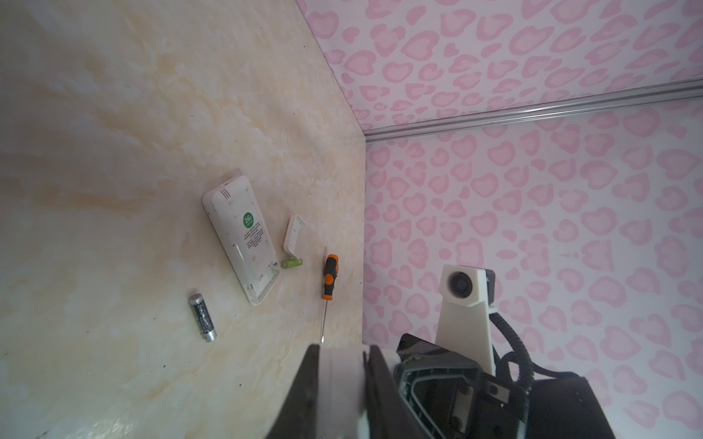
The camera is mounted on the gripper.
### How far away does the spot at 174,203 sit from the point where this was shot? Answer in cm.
The depth is 19.8cm.

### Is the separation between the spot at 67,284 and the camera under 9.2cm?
no

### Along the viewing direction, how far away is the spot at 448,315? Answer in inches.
Roughly 9.1in.

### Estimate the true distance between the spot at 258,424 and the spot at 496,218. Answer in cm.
73.6cm

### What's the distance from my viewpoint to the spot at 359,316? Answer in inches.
Its depth is about 27.4in.

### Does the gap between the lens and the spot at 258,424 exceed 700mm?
no

